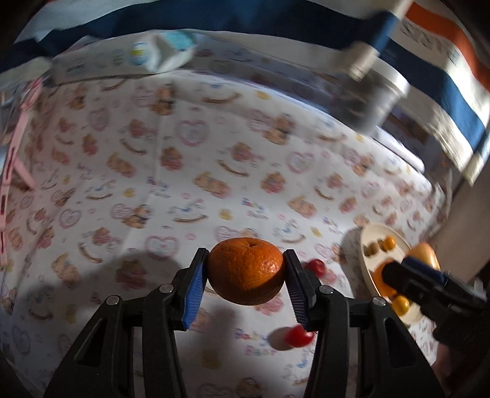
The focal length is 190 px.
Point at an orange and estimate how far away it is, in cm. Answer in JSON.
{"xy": [245, 268], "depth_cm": 9.6}
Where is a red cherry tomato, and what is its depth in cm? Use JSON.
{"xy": [296, 337], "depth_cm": 12.6}
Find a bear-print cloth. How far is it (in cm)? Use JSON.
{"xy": [147, 170], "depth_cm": 22.1}
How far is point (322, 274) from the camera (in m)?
0.188
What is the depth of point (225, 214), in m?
0.237
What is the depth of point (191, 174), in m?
0.229
